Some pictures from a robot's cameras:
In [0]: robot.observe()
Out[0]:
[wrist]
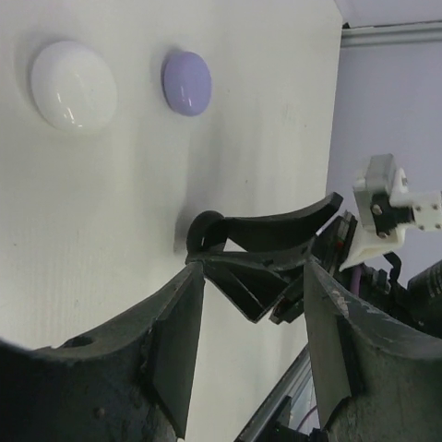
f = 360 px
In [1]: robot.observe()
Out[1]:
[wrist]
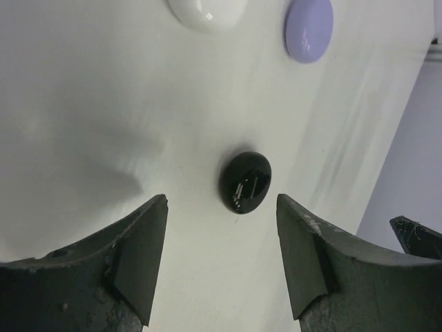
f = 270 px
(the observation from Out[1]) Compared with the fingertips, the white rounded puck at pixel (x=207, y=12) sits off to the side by 0.6 cm left.
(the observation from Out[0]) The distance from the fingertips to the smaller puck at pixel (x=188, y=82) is 18.7 cm.
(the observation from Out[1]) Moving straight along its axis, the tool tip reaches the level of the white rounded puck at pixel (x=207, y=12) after 5.7 cm.
